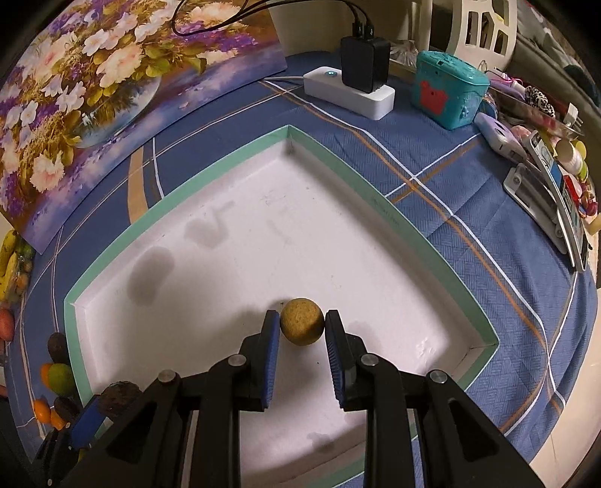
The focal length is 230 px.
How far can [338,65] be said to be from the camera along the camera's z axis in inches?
11.65

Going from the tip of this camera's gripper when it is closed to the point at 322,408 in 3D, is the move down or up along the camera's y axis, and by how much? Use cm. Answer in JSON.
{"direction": "down", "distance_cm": 5.4}

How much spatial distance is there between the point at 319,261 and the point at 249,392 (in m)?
0.103

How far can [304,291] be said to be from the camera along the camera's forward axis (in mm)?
147

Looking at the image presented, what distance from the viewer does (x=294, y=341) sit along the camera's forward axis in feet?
0.399

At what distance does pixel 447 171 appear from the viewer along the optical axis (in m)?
0.173

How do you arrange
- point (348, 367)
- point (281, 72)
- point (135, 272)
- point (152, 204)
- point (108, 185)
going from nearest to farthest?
point (348, 367) < point (135, 272) < point (152, 204) < point (108, 185) < point (281, 72)

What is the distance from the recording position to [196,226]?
0.179 m

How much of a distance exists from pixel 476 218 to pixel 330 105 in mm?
206

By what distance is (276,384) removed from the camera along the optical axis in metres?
0.125

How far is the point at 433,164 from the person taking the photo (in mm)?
178

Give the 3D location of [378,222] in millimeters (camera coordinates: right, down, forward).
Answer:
(54, -25, 151)

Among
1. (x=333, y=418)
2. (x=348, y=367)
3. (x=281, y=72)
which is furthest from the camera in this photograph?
(x=281, y=72)

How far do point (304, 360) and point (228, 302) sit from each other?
0.209ft

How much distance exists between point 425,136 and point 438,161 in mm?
39

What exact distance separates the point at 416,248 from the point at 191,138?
0.273m

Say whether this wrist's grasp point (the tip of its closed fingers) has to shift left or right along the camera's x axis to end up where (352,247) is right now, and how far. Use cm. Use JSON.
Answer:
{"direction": "right", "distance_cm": 3.5}

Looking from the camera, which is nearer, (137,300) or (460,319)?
(460,319)

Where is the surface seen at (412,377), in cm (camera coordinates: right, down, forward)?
(4.1, 4.3, 6.8)

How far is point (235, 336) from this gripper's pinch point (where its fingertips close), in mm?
46

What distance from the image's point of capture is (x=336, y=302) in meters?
0.141

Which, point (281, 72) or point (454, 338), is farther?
point (281, 72)

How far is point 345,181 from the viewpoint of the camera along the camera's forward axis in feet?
0.522

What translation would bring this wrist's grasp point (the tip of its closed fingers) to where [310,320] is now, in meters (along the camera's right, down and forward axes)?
(0.005, -0.003, -0.011)

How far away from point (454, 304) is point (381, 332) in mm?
51

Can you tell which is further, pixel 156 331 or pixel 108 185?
pixel 108 185

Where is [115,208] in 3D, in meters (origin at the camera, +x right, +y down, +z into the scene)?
(-0.222, -0.059, 0.208)
